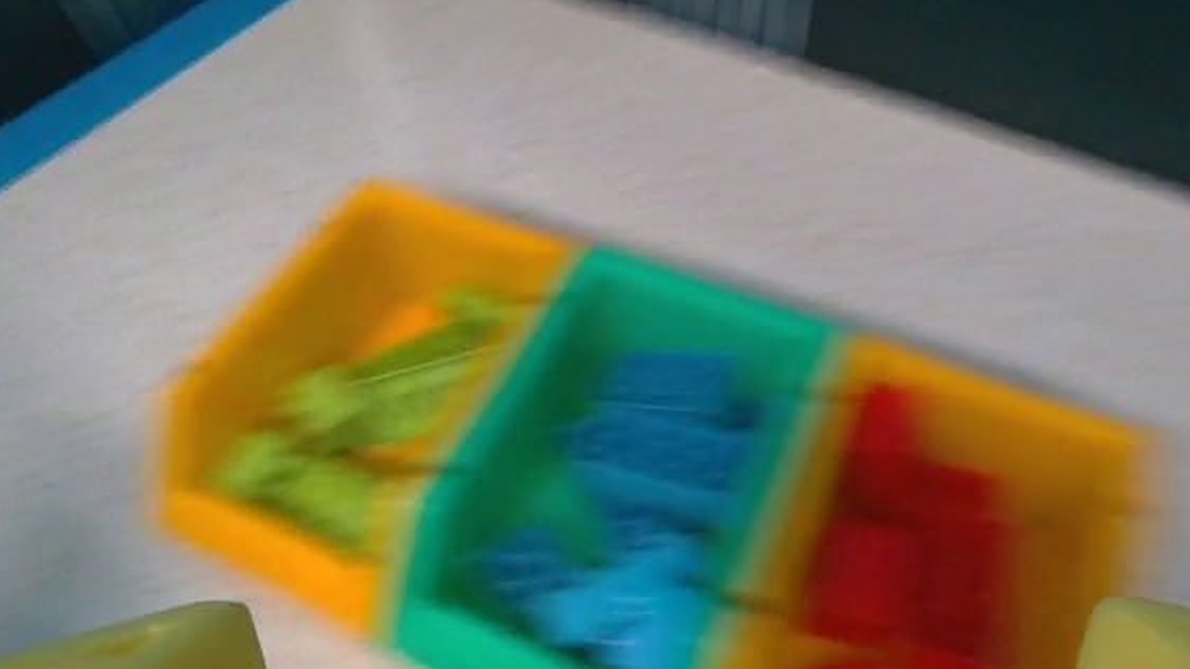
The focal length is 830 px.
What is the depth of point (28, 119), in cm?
58.1
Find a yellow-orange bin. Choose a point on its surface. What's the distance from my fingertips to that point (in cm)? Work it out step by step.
Where the fingertips would meet: pixel (667, 642), depth ≈ 9.3 cm
Yellow-orange bin: pixel (358, 288), depth ≈ 40.9 cm
Forward = object depth - fingertip depth = 40.9 - 9.3 = 31.6 cm
Right of the fingertips ≈ -14.8 cm
Down from the fingertips ≈ -5.7 cm
Straight-line distance = √(forward² + right² + down²) = √(31.6² + (-14.8)² + (-5.7)²) = 35.4 cm
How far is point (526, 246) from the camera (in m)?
0.372
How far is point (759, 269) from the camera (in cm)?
46.3
